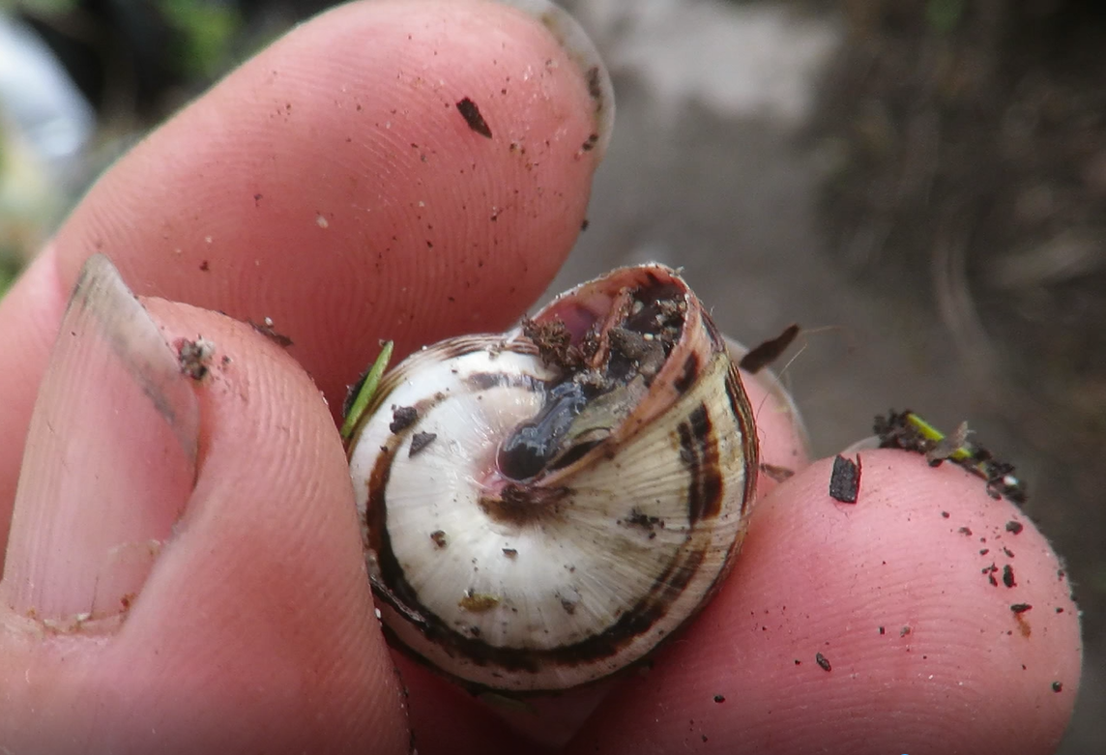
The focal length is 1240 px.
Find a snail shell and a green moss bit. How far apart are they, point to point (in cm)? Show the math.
Snail shell: pixel (558, 484), depth ~ 5.3 cm
Green moss bit: pixel (366, 391), depth ~ 5.9 cm
Offset in the image plane ~ 1.0 cm
Depth offset = 5.9 - 5.3 = 0.6 cm
Distance = sqrt(offset in the image plane**2 + depth offset**2) = sqrt(1.0**2 + 0.6**2) = 1.2 cm
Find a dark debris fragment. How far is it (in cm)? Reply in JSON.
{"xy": [949, 451], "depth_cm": 6.2}
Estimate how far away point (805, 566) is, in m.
0.059
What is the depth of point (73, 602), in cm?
5.2
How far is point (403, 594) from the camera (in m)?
0.055
